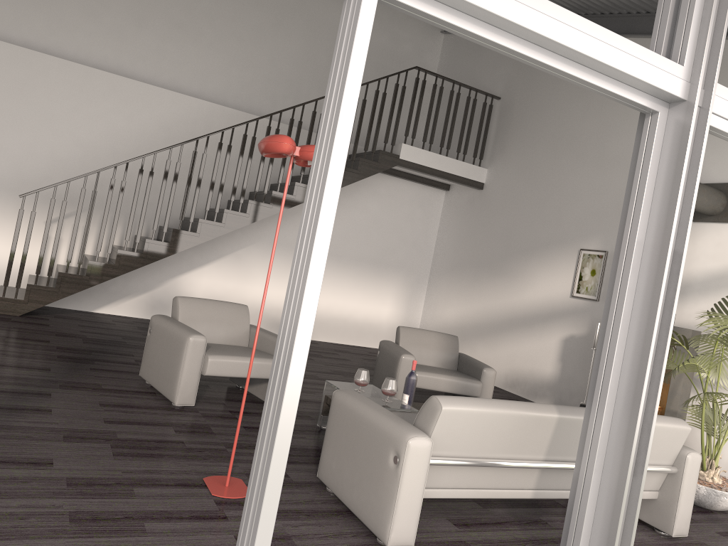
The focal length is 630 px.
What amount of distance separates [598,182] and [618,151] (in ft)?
1.37

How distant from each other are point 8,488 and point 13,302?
457cm

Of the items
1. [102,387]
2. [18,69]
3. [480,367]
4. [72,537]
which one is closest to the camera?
[72,537]

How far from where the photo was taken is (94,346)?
234 inches

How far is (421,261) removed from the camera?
10158mm

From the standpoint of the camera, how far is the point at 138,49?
8.97 meters

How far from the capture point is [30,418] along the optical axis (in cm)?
365

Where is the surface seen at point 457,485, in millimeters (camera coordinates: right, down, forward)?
(460, 1167, 3098)

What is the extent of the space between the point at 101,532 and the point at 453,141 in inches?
343

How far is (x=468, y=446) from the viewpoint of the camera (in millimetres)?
3027

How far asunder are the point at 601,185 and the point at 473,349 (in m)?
2.90

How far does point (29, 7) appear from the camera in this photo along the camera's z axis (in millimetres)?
8328

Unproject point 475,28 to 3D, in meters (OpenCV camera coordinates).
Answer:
(0.41, -0.82, 2.34)

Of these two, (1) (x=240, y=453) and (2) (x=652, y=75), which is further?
(1) (x=240, y=453)

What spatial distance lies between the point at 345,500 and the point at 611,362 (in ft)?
4.78

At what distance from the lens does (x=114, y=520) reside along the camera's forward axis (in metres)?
2.63

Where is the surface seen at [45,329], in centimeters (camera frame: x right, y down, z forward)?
(-319, 81, 630)

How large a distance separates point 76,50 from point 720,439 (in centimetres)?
869

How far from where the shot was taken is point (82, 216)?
7.87 meters

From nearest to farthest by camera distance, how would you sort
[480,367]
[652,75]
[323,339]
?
1. [652,75]
2. [480,367]
3. [323,339]

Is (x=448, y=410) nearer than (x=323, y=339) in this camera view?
Yes

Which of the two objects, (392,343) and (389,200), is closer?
(392,343)

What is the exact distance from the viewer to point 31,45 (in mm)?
8367
